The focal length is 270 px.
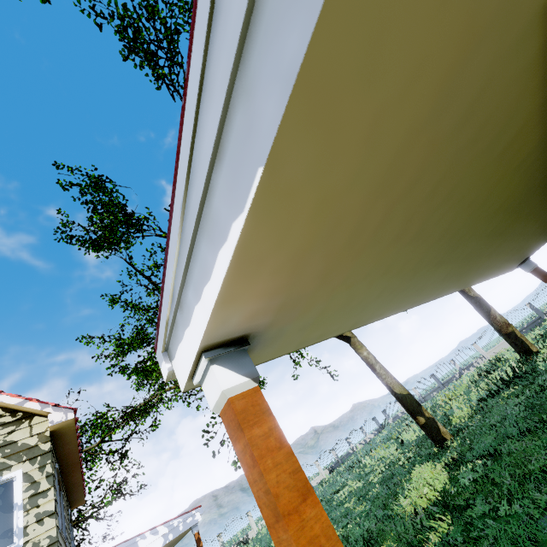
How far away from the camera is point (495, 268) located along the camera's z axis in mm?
3506

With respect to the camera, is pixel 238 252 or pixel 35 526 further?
pixel 35 526

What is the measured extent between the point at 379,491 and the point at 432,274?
1424 centimetres

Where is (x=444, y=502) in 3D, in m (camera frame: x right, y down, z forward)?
(4.17, 5.59, 6.66)

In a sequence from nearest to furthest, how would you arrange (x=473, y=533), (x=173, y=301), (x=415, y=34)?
(x=415, y=34), (x=173, y=301), (x=473, y=533)

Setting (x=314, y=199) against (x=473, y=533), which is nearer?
(x=314, y=199)

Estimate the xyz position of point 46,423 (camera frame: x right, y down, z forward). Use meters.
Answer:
(-5.57, 3.68, 6.71)

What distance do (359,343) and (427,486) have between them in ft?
23.1

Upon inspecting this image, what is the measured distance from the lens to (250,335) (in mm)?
1146

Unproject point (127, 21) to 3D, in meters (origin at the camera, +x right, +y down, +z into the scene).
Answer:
(-5.35, -9.25, 10.05)

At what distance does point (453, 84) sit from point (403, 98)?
0.60 feet

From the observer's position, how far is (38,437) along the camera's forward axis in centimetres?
647

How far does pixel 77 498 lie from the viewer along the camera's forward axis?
35.5ft

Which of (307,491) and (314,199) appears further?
(307,491)

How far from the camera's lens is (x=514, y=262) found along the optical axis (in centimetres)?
409

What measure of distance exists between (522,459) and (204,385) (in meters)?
8.04

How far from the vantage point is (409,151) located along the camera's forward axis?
2.73ft

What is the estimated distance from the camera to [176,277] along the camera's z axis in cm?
106

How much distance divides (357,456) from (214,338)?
32784 millimetres

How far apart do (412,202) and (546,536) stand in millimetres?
5718

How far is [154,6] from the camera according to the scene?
35.0 feet

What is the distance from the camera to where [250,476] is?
0.89 meters

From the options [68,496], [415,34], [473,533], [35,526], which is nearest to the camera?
[415,34]
